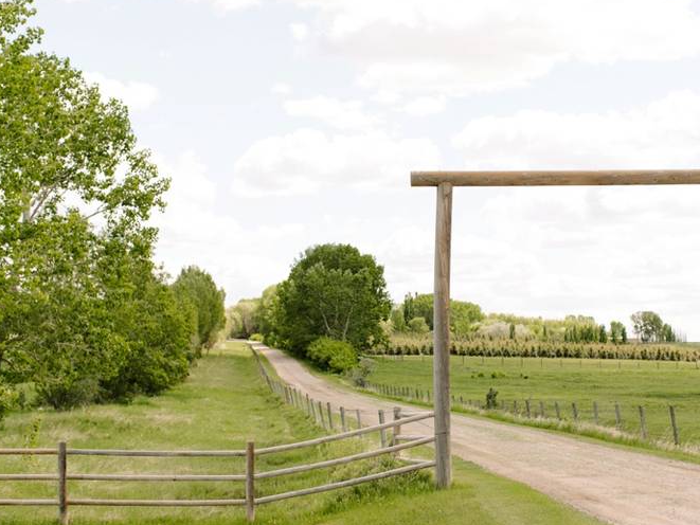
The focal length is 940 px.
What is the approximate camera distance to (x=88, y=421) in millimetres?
42083

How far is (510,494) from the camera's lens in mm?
16805

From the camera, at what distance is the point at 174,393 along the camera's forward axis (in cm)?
6702

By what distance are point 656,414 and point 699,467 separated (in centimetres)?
2995

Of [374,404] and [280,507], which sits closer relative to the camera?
[280,507]

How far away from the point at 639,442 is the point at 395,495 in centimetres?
1267

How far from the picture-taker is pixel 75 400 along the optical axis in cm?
5029

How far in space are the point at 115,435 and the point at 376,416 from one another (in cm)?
1161

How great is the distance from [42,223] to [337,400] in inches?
1219

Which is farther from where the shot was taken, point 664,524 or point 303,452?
point 303,452

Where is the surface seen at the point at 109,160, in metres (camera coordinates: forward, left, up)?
(34.95, 8.79, 3.75)

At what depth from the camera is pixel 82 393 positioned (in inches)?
1977

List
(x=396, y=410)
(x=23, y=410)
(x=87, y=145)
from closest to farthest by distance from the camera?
(x=396, y=410)
(x=87, y=145)
(x=23, y=410)

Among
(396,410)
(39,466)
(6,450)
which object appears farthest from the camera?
(39,466)

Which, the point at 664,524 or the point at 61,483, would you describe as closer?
the point at 664,524

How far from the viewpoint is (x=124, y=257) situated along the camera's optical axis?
116 feet

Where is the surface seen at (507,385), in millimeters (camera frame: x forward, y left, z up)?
(78286, -13313, -10413)

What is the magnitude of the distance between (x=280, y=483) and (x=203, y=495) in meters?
2.08

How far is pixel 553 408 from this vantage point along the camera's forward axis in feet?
177

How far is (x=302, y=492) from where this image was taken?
1762 cm

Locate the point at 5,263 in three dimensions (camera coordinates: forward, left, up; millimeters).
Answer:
(25891, 9250, -12)

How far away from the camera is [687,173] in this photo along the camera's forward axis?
1792cm

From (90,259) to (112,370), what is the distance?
4217 mm
